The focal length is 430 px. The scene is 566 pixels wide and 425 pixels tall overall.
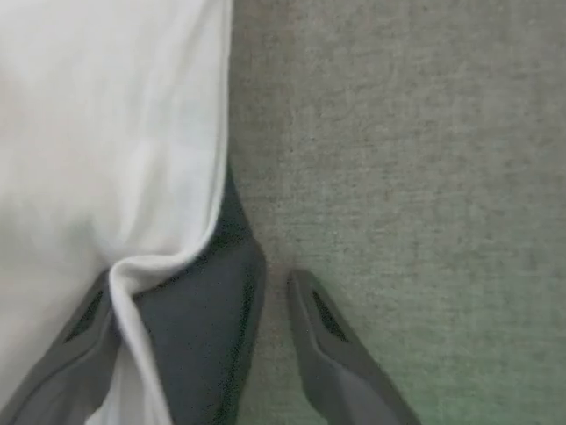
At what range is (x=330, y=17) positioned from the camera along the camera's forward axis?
0.10 meters

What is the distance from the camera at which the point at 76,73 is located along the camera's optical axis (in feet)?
0.34

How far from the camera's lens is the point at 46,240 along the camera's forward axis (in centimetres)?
9.7

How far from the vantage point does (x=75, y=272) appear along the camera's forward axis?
0.322 ft

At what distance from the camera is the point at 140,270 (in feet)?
0.30

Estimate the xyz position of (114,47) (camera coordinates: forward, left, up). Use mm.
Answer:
(104, 42, 41)

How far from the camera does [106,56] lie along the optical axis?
0.10 m

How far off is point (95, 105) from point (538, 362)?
11.0cm

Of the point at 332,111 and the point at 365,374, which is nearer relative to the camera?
the point at 365,374

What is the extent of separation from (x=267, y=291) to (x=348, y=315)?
1.8cm

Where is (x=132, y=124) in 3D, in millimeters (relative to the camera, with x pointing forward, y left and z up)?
(101, 37, 22)

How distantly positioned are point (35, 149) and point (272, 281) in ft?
0.22

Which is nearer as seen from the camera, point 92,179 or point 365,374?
point 365,374

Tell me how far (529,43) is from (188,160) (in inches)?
3.01

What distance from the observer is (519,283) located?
3.59 inches

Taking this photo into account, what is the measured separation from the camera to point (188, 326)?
0.298ft

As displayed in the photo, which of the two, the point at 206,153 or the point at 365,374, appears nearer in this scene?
the point at 365,374

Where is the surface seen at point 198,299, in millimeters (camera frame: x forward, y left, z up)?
(93, 19, -19)

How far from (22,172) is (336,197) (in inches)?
2.96

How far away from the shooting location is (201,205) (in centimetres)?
9.7

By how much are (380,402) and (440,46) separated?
7.4cm
